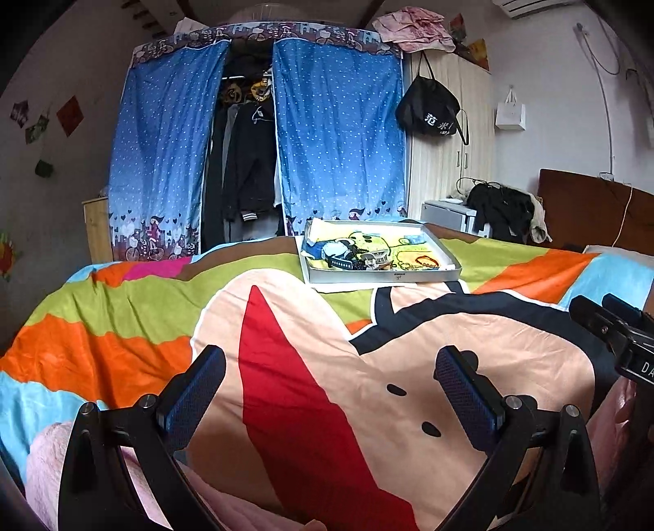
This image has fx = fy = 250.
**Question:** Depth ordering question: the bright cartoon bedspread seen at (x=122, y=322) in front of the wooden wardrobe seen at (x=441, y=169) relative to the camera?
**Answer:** Yes.

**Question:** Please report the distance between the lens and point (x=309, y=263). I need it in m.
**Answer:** 0.483 m.

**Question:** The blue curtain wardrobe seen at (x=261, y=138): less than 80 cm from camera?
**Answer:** No.

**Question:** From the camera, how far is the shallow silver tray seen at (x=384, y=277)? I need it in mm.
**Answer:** 493 mm.

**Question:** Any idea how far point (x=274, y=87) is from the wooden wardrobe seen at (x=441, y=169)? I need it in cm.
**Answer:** 101.5 cm.

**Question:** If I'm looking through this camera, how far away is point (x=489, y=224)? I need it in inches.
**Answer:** 37.6 in.

